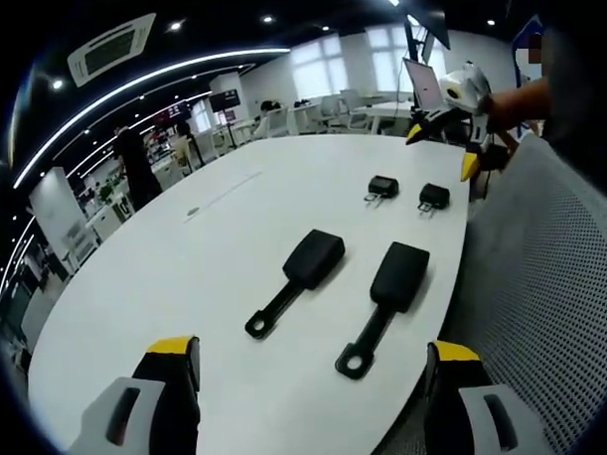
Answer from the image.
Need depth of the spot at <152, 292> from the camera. About 30 centimetres.
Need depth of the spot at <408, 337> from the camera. About 17 centimetres.
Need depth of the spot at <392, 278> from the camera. About 20 centimetres.
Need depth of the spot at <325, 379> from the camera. About 16 centimetres.
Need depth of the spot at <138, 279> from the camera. About 33 centimetres.
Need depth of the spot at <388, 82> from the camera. About 314 centimetres.
